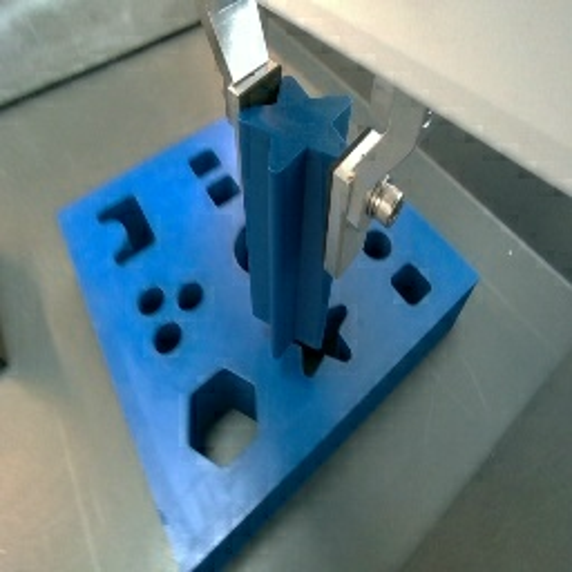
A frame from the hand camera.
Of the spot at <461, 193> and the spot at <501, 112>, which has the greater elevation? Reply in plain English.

The spot at <501, 112> is higher.

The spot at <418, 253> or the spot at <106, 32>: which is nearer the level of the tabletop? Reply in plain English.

It's the spot at <106, 32>.

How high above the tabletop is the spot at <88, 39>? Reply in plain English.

Its height is 2.3 cm.

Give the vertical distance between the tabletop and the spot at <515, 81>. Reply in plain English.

It's 21.1 cm up.

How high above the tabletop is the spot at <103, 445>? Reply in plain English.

Its height is 0.0 cm.

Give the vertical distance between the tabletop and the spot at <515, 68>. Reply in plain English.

It's 21.2 cm up.

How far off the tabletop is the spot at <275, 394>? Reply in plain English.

It's 4.9 cm up.

